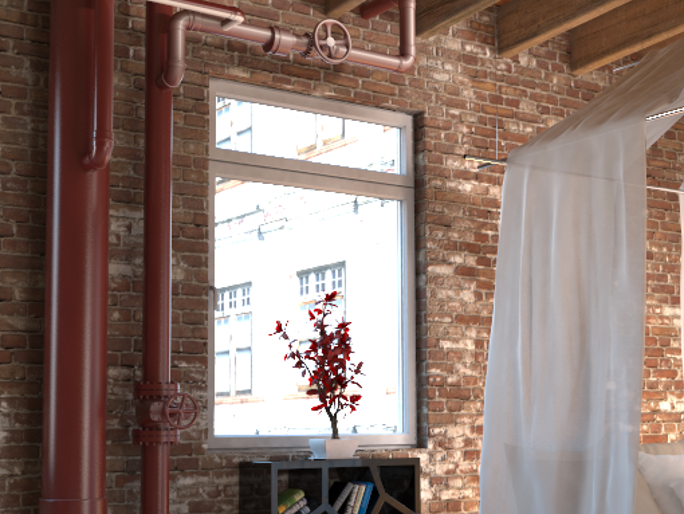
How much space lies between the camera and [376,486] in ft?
18.3

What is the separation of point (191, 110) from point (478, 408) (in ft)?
7.29

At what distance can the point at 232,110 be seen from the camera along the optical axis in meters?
5.85

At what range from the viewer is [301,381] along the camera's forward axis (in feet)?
19.3

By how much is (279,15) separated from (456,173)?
1304 mm

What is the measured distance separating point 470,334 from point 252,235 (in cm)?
138

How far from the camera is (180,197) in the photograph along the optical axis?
18.2ft

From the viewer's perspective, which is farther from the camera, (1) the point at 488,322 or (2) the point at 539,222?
(1) the point at 488,322

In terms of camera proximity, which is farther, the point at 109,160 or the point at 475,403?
the point at 475,403

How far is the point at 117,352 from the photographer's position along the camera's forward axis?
5.26m

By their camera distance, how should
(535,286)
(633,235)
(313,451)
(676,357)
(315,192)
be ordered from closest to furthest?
(633,235) → (535,286) → (313,451) → (315,192) → (676,357)

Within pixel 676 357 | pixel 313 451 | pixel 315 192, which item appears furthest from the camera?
pixel 676 357

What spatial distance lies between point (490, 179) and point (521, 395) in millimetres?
2224

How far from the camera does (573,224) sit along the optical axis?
452 cm

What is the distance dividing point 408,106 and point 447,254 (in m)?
0.82

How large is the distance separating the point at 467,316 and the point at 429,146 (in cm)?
94

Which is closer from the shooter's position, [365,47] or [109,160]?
[109,160]

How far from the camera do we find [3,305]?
5003mm

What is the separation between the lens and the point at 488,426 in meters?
4.73

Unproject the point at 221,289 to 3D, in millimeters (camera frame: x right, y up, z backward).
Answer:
(-572, -157, -5696)

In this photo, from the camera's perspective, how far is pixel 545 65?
6.97 metres

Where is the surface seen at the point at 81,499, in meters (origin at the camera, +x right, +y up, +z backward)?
(-1.04, -0.98, -4.75)

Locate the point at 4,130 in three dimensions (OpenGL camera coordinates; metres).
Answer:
(-1.43, 0.53, -5.11)
